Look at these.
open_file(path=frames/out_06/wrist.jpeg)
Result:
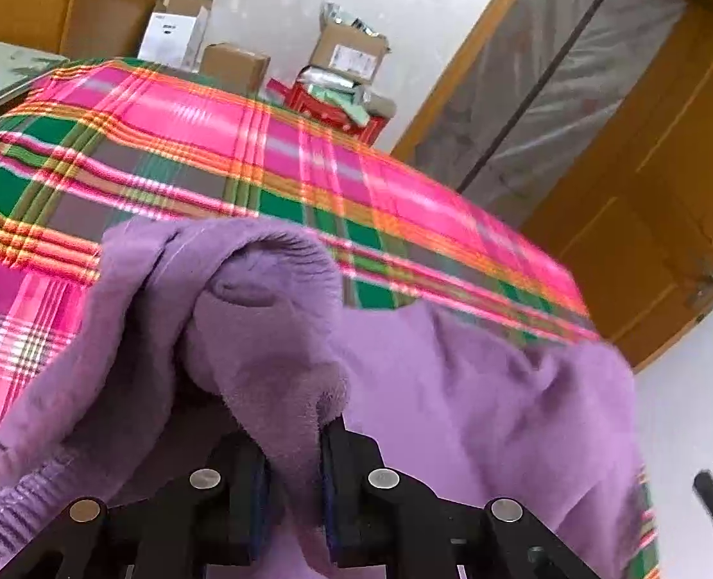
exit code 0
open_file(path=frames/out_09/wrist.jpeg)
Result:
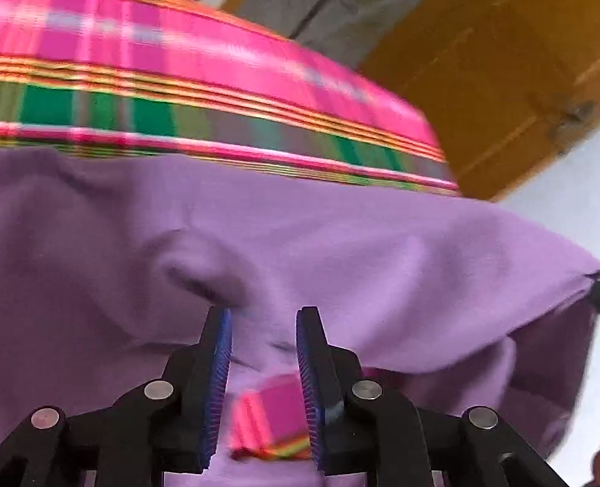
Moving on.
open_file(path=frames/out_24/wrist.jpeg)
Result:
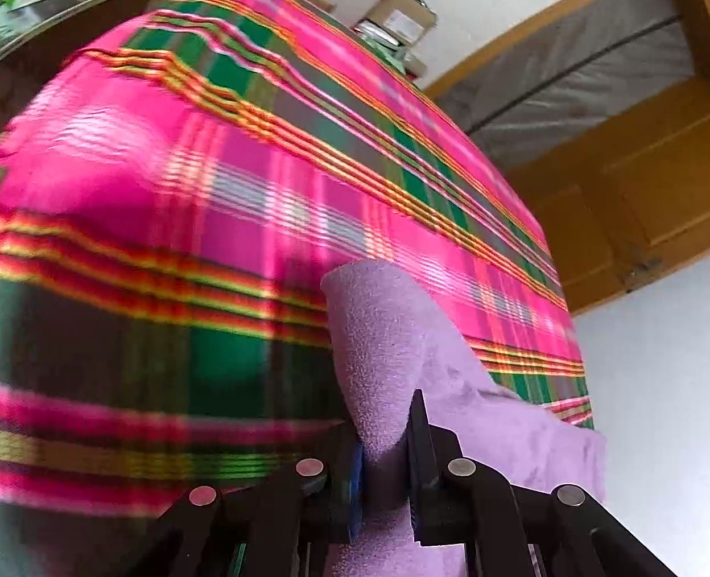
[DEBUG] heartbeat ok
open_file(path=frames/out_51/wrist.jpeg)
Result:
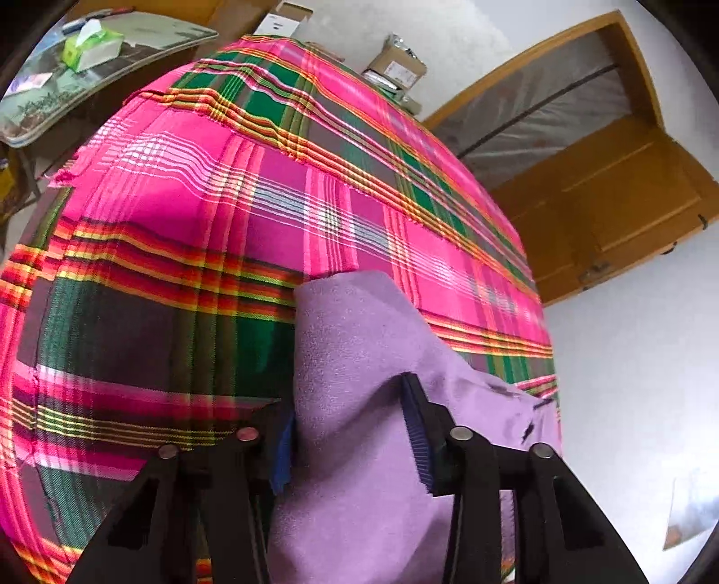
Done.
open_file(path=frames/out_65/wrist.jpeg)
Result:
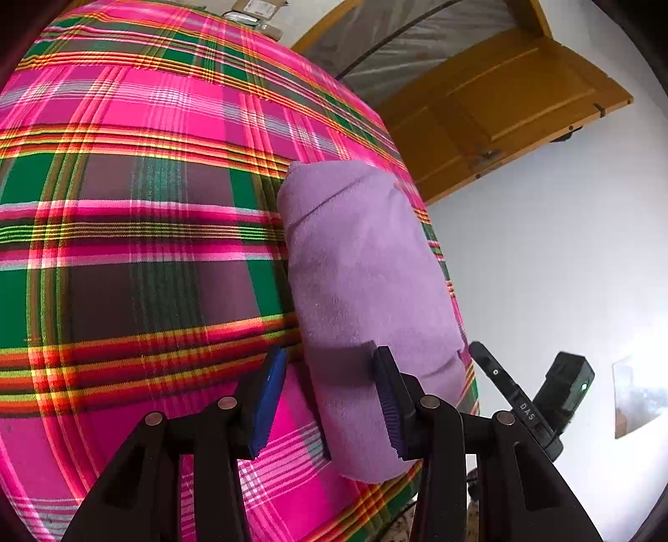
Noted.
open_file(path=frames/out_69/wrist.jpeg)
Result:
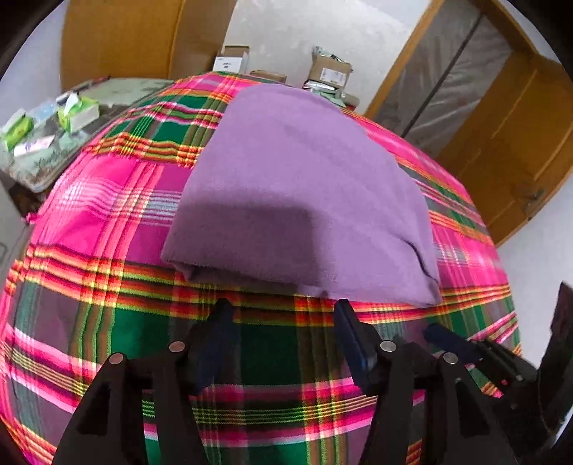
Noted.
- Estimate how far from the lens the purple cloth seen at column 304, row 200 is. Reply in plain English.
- 0.122m, roughly.
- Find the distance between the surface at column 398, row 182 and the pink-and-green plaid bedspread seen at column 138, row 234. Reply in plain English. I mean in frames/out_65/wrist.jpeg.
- Roughly 0.430m in a straight line.
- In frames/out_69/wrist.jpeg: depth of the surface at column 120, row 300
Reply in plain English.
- Estimated at 0.102m.
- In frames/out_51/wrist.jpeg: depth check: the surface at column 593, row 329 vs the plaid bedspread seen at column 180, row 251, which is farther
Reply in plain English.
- The surface at column 593, row 329, I'd say.
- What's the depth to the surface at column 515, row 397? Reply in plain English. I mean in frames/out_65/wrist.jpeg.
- 0.191m from the camera.
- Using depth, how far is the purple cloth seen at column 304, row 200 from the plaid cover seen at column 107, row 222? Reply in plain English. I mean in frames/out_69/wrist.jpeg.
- approx 0.139m
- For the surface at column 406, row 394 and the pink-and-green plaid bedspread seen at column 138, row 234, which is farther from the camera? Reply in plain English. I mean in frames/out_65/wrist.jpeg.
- I think the pink-and-green plaid bedspread seen at column 138, row 234.
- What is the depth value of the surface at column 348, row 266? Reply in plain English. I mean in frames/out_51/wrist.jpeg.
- 0.181m.
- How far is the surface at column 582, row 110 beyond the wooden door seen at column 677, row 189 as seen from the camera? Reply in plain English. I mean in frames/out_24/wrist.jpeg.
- That's about 0.502m.
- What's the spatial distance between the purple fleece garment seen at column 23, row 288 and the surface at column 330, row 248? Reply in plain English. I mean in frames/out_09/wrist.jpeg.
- About 0.160m apart.
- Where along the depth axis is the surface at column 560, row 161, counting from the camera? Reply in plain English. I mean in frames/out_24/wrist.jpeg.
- 1.602m from the camera.
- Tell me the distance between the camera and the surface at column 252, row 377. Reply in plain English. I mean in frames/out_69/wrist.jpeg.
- Looks like 0.107m.
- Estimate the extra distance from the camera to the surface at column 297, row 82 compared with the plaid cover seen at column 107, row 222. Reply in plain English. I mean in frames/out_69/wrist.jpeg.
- The surface at column 297, row 82 is 0.909m farther back.
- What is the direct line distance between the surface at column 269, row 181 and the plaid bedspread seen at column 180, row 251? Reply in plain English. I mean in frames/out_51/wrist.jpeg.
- Roughly 0.080m.
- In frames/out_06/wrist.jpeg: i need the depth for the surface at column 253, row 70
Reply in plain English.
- Looks like 0.937m.
